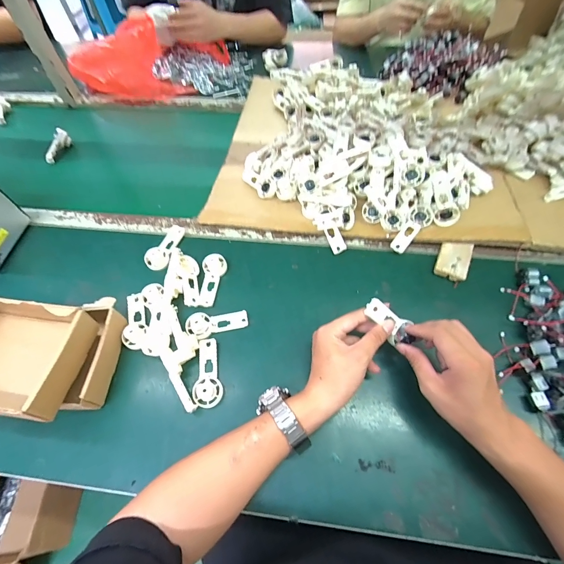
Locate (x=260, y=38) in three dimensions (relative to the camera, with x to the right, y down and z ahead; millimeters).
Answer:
(-68, -765, 955)

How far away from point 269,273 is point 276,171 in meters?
0.233

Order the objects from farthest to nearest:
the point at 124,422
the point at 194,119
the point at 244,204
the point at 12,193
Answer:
the point at 194,119 > the point at 12,193 > the point at 244,204 > the point at 124,422

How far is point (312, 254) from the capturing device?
54.6 cm

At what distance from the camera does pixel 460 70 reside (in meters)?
0.721

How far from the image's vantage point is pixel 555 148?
1.790 feet

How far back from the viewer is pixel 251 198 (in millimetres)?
607

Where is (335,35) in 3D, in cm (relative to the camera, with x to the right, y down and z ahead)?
(18.3, -84.5, 104.2)

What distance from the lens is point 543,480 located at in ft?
1.016

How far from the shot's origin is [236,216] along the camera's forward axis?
1.914ft

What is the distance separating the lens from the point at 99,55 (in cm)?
81.0

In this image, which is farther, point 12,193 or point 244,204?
point 12,193

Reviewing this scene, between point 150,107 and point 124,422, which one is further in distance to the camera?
point 150,107

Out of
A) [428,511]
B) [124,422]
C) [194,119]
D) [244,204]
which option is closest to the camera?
[428,511]

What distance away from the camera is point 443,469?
37.9 centimetres

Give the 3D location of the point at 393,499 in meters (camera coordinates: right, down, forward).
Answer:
(0.132, 0.259, 0.362)

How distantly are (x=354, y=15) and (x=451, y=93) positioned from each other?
508 mm

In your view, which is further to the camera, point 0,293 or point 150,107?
point 150,107

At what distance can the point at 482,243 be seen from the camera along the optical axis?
1.740 ft

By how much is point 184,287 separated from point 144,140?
552mm

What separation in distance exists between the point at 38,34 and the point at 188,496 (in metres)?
1.053

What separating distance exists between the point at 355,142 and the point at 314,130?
0.135 metres

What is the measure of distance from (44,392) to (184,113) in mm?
765
